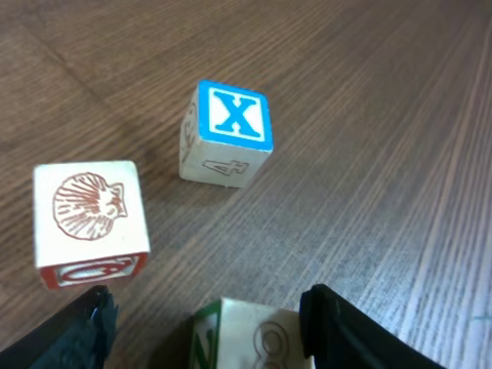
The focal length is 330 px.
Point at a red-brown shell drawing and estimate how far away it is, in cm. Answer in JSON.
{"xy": [87, 200], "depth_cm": 9.5}
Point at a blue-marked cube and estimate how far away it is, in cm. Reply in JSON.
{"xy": [227, 142], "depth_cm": 12.1}
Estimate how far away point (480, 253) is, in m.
0.181
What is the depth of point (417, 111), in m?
0.230
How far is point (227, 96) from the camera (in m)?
0.132
